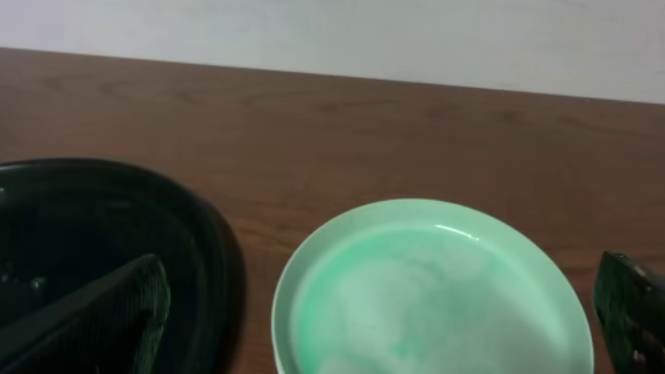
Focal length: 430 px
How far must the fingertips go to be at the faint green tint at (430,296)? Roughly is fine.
Measured from the fingertips, the faint green tint at (430,296) is 0.22 meters away.
